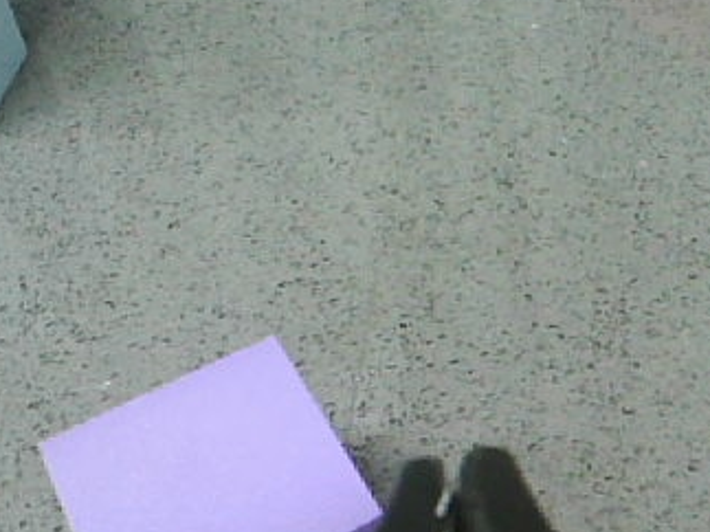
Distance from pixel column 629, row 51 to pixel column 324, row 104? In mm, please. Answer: 128 mm.
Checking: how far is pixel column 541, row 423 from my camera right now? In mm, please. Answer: 324 mm.
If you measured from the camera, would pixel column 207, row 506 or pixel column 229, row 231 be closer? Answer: Pixel column 207, row 506.
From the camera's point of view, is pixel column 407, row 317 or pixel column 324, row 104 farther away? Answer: Pixel column 324, row 104.
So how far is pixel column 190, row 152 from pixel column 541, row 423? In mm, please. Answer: 177 mm.
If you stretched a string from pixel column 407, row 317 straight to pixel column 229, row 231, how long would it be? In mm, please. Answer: 76 mm.
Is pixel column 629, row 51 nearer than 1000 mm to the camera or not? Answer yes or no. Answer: Yes.
